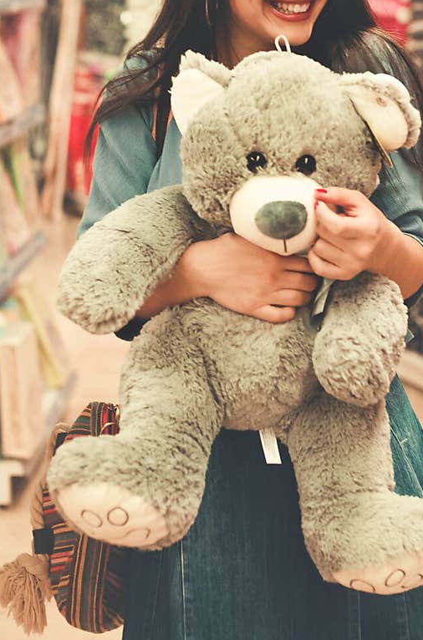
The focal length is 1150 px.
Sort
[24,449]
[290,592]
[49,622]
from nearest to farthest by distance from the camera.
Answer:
1. [290,592]
2. [49,622]
3. [24,449]

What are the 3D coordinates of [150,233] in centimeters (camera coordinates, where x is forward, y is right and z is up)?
(115, -6, 9)

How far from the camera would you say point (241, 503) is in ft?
4.19

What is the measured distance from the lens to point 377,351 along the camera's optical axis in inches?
41.8

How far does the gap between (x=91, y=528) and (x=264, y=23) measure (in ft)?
1.98

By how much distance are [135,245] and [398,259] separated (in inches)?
10.8

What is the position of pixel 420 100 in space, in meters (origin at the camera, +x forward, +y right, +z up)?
(1.34, 0.25, 0.26)

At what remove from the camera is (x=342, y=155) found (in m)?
1.10

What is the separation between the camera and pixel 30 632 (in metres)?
1.50

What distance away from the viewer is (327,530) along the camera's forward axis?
3.68 feet

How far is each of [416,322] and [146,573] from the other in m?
2.72

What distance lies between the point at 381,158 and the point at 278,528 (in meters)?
0.43

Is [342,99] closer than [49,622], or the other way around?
[342,99]

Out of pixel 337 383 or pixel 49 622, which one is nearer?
pixel 337 383

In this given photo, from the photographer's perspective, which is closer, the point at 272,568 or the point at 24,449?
the point at 272,568

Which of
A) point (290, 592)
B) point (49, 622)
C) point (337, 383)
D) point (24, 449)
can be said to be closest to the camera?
point (337, 383)

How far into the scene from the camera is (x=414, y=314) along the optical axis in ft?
12.9

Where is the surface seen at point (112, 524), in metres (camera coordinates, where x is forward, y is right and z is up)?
(1.05, -0.09, -0.18)

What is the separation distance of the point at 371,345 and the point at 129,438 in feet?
0.80

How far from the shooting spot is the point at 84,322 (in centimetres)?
109

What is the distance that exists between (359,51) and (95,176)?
35 centimetres

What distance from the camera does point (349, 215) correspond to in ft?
3.59

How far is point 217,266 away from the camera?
1138mm
